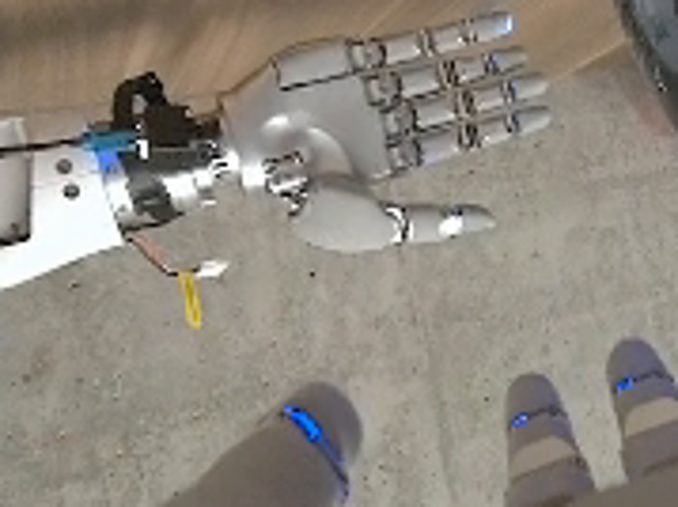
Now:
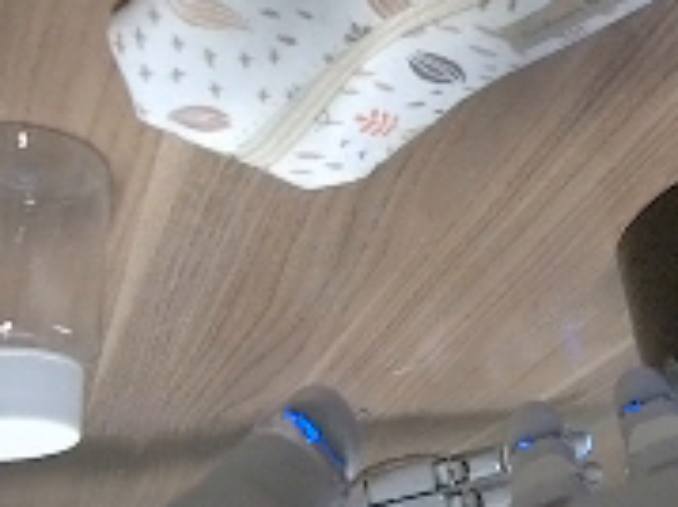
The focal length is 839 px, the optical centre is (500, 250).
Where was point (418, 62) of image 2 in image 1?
out of view
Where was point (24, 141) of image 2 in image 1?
out of view
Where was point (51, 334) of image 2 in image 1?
out of view
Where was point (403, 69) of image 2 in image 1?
out of view
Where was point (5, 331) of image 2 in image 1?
out of view
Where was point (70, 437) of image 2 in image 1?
out of view
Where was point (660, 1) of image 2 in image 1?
out of view
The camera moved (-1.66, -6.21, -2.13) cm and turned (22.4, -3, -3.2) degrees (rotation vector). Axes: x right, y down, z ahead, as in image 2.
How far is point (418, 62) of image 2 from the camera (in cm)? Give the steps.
Match in image 1: out of view, so can't triangulate
Estimated depth ≈ 22.4 cm
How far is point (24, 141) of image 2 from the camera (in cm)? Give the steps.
Match in image 1: out of view, so can't triangulate
Estimated depth ≈ 24.1 cm
